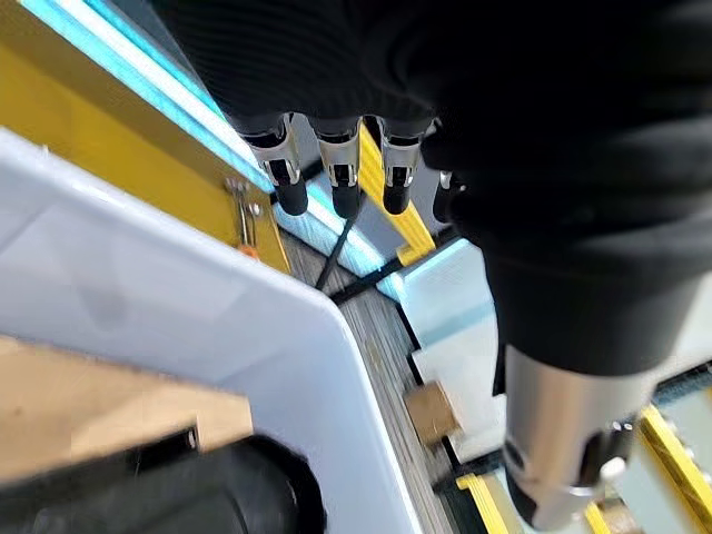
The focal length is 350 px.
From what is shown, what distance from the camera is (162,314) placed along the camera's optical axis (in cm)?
15.5

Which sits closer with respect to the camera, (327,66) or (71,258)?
(327,66)

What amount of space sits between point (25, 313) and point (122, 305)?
3.0cm

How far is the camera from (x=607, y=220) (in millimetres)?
50

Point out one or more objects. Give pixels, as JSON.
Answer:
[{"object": "pale plastic box", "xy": [200, 323]}, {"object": "yellow shelf", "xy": [122, 168]}, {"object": "brown carton", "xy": [100, 411]}]

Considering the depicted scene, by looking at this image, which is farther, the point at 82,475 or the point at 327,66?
the point at 82,475

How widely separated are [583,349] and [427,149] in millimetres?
45

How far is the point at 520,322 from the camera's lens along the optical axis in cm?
6.5

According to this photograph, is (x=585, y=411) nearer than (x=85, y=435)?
Yes

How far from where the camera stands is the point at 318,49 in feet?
0.22

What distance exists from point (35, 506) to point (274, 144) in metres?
0.15

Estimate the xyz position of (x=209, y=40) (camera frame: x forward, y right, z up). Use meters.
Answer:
(0.072, -0.032, 0.051)

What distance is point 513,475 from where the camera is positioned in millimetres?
84

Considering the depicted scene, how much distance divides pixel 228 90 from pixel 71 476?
140mm

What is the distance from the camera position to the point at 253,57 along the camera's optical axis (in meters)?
0.07

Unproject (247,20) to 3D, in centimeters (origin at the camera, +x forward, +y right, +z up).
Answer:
(6.5, -2.2, 5.0)

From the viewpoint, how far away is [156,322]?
157mm

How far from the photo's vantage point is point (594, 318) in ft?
0.18
